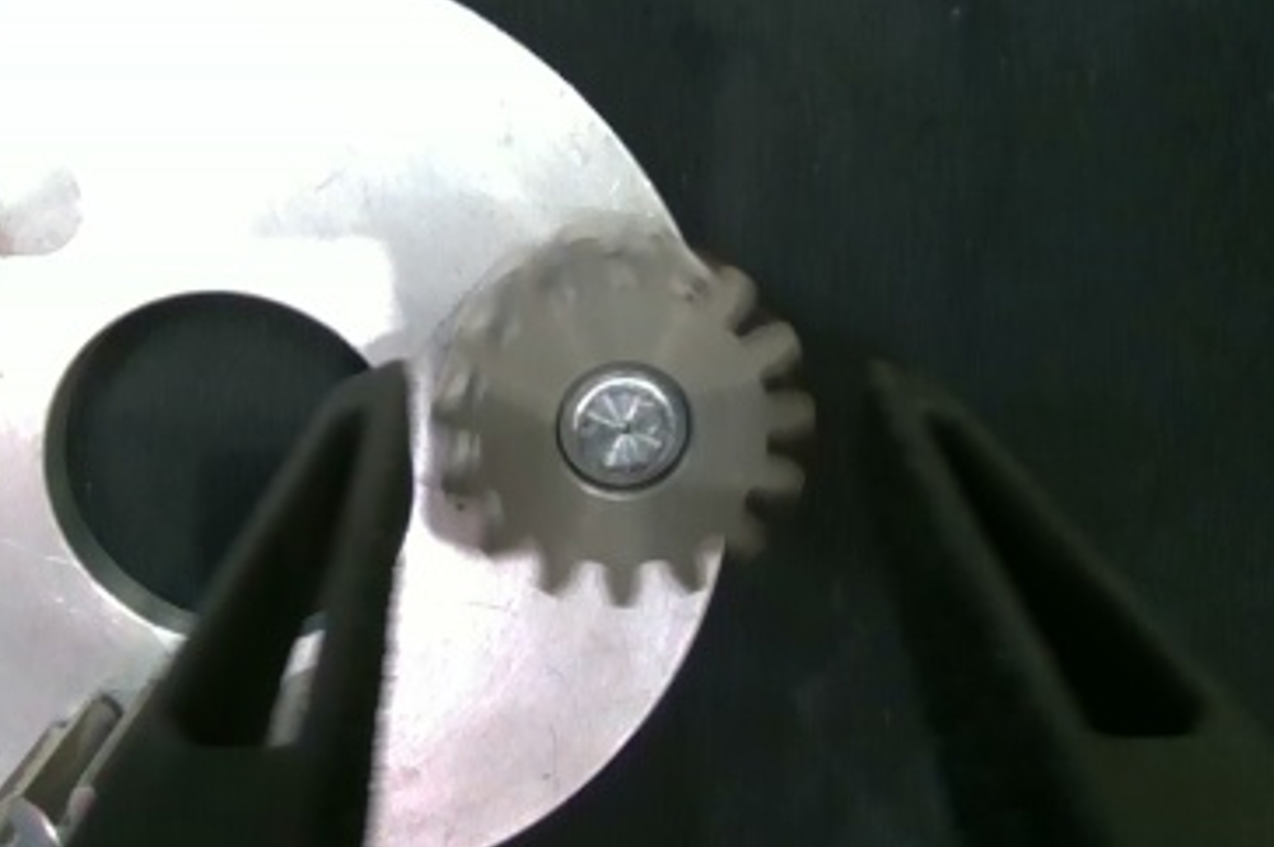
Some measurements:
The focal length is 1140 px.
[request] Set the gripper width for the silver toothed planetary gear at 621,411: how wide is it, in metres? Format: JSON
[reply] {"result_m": 0.039}
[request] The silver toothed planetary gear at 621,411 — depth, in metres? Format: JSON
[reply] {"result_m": 0.119}
